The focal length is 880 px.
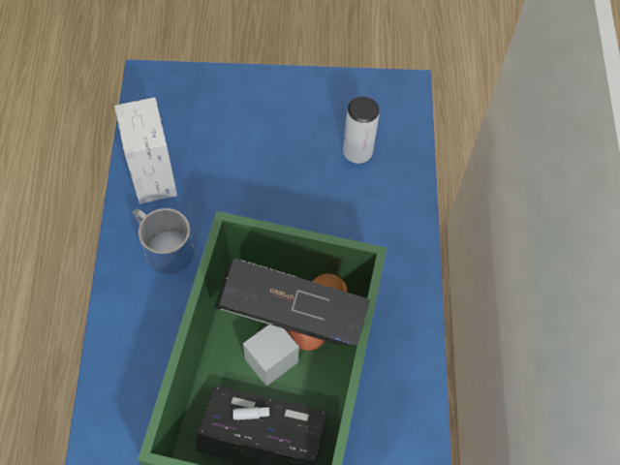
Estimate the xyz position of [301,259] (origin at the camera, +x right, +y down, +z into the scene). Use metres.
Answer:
(-0.013, 0.041, 1.362)

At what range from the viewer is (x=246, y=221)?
130.6 cm

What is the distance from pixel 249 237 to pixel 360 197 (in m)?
0.270

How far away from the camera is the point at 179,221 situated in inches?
56.59

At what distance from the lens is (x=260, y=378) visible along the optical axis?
1367 millimetres

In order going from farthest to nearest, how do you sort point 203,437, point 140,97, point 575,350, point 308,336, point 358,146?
point 140,97 → point 358,146 → point 308,336 → point 203,437 → point 575,350

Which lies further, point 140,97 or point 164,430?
point 140,97

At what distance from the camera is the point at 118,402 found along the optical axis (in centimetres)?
134.7

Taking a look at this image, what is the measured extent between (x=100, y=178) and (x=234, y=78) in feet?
2.461

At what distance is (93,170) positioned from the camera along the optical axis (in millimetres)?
2264

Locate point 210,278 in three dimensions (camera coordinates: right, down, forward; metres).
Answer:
(-0.149, 0.069, 1.312)

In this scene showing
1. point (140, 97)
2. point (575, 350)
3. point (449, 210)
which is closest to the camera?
point (575, 350)

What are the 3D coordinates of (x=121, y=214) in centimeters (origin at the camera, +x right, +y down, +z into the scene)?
(-32.2, -3.1, 149.8)

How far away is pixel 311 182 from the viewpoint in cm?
153.7

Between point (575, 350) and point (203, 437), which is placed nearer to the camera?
point (575, 350)

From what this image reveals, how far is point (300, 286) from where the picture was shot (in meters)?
1.156

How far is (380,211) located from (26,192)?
1106 millimetres

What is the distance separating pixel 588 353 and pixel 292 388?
0.461m

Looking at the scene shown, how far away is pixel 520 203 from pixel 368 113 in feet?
0.993

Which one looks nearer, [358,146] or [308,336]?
[308,336]

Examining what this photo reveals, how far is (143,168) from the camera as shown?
1.415 meters

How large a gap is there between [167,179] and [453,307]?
890mm

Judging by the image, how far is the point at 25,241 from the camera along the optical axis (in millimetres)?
2165
